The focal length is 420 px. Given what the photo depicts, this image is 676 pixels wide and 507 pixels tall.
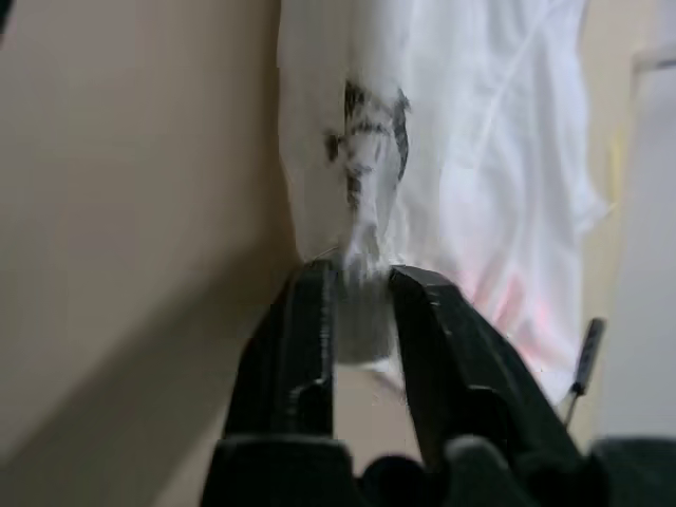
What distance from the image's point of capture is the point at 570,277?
0.321 m

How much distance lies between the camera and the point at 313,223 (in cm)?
10.2

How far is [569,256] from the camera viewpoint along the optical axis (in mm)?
315

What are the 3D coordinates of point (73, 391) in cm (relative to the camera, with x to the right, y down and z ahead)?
(-5.4, 2.9, 8.5)

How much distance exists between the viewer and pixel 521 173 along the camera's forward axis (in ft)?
0.743

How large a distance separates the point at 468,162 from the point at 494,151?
0.031 meters

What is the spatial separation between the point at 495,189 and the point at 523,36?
8.2 cm

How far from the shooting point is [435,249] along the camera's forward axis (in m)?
0.158

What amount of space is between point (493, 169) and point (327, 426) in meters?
0.177

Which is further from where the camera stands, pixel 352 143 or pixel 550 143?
pixel 550 143

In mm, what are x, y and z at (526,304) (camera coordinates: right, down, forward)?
(114, 32, 246)

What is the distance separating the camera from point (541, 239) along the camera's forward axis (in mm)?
260

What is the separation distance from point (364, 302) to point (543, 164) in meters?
0.216

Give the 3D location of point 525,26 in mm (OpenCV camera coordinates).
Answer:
(100, -117, 215)

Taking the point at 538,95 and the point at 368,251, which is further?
the point at 538,95

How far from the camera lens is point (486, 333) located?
7.0cm

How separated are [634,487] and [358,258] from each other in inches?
2.41

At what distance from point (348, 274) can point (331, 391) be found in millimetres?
36

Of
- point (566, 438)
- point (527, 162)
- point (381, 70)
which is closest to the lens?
point (566, 438)

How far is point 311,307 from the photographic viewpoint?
7.3 cm

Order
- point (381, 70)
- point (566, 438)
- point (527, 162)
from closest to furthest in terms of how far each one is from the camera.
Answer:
point (566, 438)
point (381, 70)
point (527, 162)

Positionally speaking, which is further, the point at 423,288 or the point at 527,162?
the point at 527,162

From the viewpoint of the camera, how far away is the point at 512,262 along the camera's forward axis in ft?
0.738
